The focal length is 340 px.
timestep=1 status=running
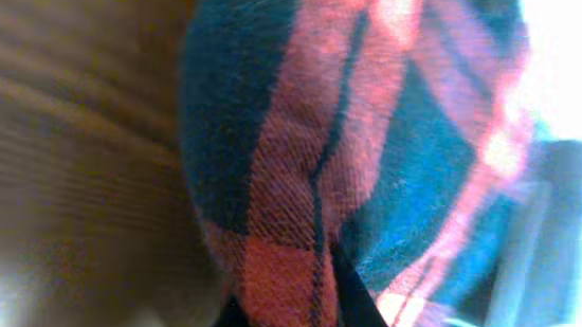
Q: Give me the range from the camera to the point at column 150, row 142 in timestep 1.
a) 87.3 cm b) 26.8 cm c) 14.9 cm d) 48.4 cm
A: c
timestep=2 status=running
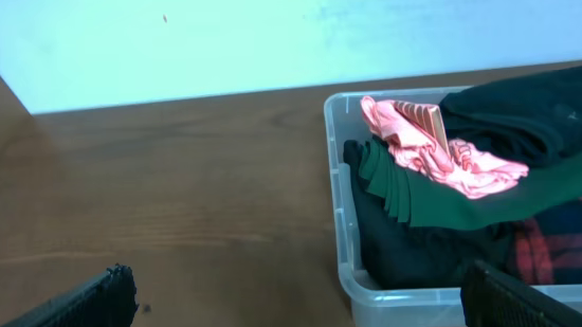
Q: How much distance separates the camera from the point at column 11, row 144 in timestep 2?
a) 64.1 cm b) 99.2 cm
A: a
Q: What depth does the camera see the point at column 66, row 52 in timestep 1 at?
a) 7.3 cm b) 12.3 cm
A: b
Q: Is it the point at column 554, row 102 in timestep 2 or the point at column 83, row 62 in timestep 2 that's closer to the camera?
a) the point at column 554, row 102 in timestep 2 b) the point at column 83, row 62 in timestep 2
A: a
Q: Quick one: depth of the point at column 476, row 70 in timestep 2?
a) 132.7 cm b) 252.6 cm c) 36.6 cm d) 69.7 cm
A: d
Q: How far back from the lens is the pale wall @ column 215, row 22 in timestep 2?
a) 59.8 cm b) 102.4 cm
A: a
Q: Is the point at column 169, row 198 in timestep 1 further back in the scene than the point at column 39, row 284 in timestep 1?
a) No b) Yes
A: b
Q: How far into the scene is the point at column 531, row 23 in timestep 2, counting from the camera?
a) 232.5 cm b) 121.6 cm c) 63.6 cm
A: c
